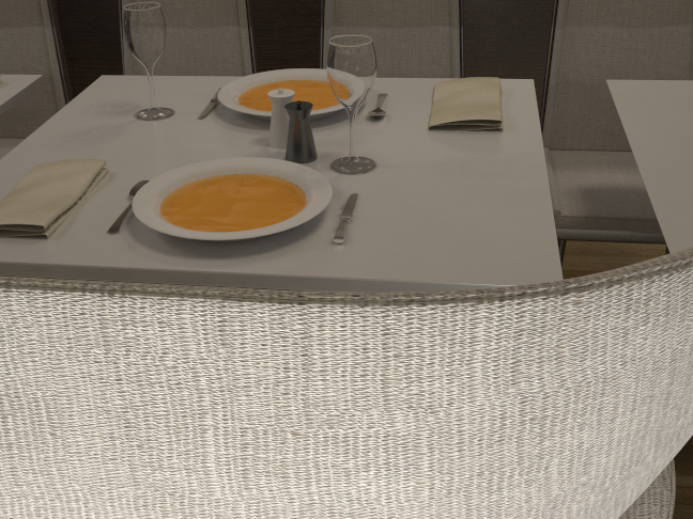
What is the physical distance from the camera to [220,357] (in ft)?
2.09

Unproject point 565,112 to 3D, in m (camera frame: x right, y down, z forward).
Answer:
(0.57, -0.39, 2.50)

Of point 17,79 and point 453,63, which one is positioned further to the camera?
point 453,63

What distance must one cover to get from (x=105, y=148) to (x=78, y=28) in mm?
2112

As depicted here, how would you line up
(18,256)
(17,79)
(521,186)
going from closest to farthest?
(18,256)
(521,186)
(17,79)

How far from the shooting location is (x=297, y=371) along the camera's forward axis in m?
0.63

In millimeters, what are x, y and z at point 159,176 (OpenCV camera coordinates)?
(-315, -140, 1584)

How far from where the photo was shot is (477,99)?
195 cm

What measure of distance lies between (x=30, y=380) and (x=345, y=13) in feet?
6.45

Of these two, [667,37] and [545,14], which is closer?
[667,37]

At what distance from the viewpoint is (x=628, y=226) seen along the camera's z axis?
2.13 meters

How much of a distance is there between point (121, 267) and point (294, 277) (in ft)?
0.85

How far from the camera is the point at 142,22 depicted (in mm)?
1839

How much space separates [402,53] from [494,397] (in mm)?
1948

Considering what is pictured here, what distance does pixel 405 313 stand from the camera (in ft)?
2.02

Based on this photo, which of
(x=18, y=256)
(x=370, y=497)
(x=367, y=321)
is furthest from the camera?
(x=18, y=256)

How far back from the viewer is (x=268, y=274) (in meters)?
1.35

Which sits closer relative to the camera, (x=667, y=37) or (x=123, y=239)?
(x=123, y=239)

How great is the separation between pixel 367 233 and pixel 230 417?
2.68 ft

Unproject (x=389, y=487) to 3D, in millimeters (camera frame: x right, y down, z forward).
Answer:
(30, 160, 675)

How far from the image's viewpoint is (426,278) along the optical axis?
1.32 m

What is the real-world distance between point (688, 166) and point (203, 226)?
84cm

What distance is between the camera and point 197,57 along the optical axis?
2.56 metres
